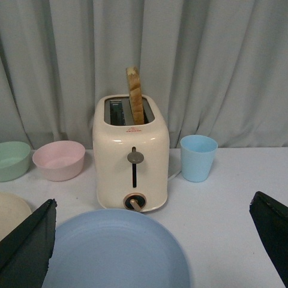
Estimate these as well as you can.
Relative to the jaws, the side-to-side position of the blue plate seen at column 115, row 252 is two centimetres left.
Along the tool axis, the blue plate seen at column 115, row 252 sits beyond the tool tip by sixteen centimetres.
